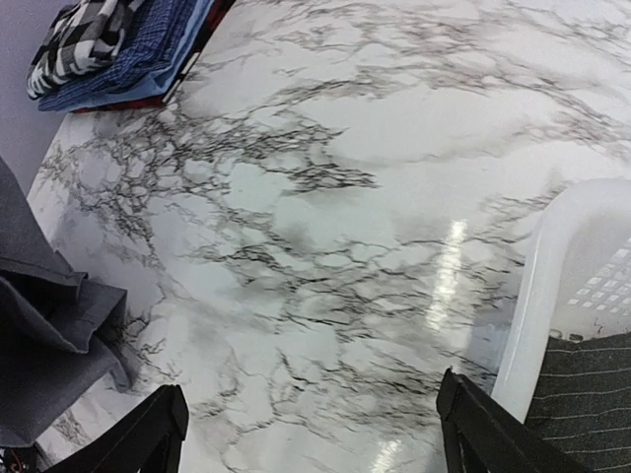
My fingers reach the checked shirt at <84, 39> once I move 0.241 metres to the left, 0.158 metres up and 0.274 metres forward.
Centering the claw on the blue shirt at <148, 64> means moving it 0.173 metres to the left and 0.117 metres up.
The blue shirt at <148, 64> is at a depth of 0.312 metres.
